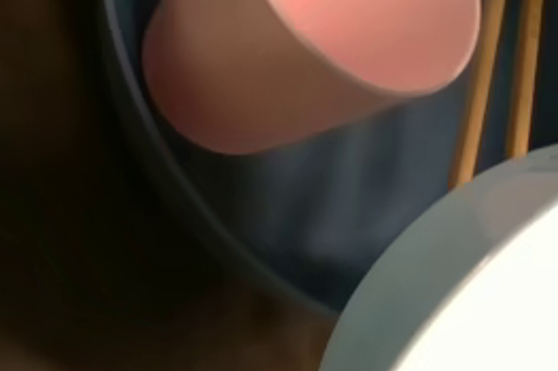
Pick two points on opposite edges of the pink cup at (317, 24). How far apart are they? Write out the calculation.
Real size ≈ 9.1 cm
Opposite edges: (149, 24), (478, 24)
Apparent size = 478 − 149 = 329 px
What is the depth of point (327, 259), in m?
0.249
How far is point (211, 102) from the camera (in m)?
0.196
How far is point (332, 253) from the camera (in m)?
0.250
